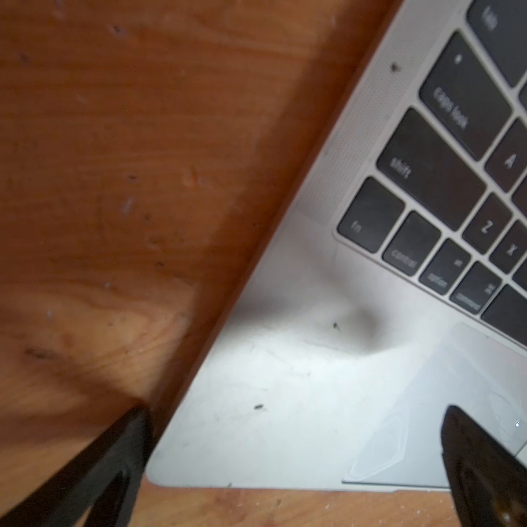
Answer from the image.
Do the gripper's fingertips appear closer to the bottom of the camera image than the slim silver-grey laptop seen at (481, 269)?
yes
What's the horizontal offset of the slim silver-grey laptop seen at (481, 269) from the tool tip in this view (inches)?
right 2.7 inches
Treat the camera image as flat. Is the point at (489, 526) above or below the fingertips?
below
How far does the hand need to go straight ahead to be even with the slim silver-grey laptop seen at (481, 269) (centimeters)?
3.1 centimeters
